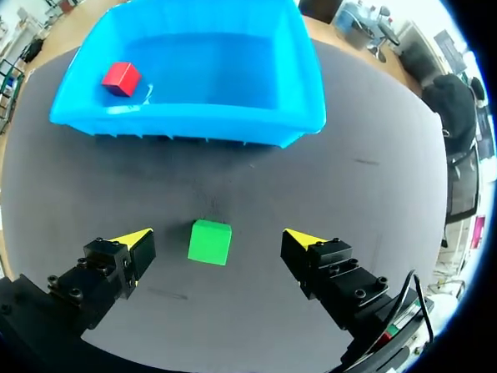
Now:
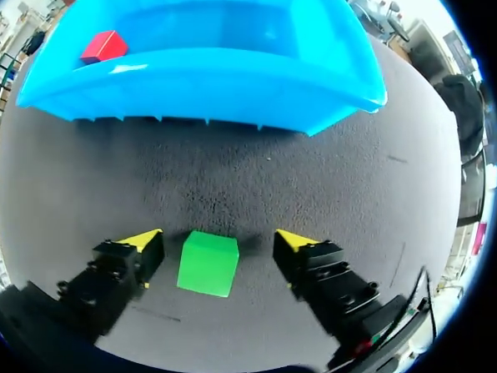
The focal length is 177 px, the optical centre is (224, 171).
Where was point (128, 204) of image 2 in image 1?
[146, 203]
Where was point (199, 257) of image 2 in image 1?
[203, 236]
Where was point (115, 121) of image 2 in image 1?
[133, 137]
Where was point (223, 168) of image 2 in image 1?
[219, 173]
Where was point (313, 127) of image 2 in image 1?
[285, 141]
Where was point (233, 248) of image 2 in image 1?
[228, 230]
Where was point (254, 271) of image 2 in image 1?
[245, 253]
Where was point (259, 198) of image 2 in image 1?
[246, 195]
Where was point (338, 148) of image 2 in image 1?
[309, 155]
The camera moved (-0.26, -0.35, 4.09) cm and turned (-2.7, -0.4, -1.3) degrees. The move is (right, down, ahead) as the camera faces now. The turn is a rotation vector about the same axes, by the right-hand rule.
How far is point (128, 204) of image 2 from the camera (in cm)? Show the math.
Match in image 1: (146, 203)
Lens distortion: too large to triangulate
Depth ≈ 11.4 cm
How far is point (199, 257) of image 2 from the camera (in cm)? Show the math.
Match in image 1: (203, 236)
Lens distortion: too large to triangulate
Depth ≈ 8.3 cm
